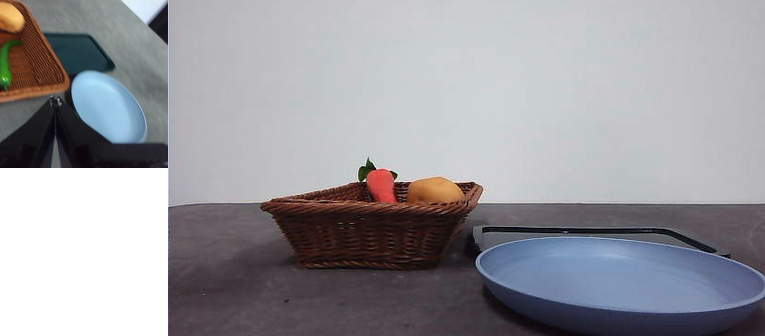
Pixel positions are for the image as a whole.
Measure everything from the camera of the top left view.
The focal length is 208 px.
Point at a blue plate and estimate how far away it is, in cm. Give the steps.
Location: (107, 108)
Endpoints: (73, 80), (146, 136)
Apparent size = √((146 − 73)² + (136 − 80)²) = 92 px
Actual size ≈ 20.2 cm
Distance = focal length × actual size ÷ apparent size = 208 × 20.2 ÷ 92 = 45.7 cm
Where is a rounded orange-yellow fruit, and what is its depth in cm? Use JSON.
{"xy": [6, 15], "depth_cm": 46.8}
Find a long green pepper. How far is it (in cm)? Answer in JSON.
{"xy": [4, 68], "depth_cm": 38.5}
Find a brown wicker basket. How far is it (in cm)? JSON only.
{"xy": [43, 72], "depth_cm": 44.5}
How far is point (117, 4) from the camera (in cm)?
110.5
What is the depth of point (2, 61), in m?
0.399
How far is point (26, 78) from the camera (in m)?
0.433
